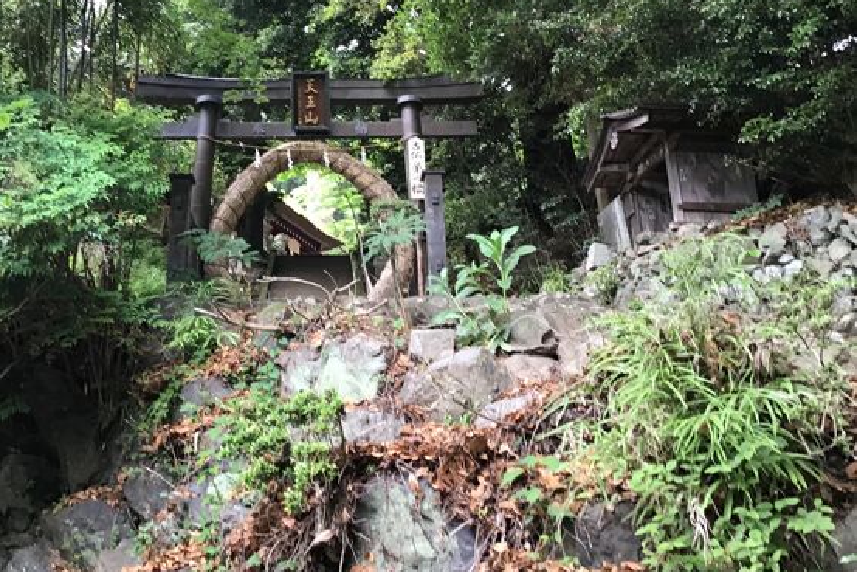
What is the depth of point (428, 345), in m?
5.570
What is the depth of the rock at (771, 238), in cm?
662.5
